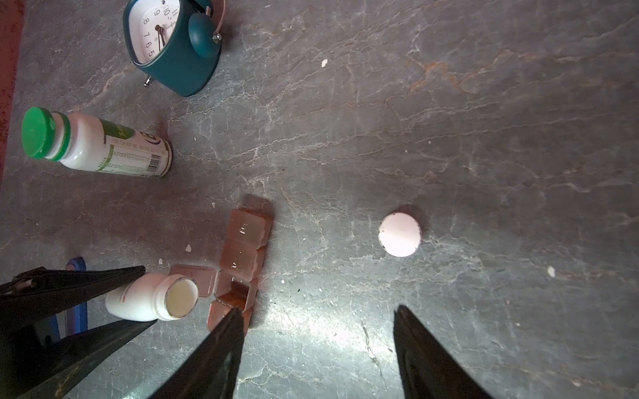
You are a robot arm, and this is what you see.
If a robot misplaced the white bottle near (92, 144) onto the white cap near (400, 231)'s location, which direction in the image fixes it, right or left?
left
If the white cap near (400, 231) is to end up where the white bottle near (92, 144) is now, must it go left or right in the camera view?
left
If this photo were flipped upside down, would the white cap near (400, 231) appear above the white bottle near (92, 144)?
yes
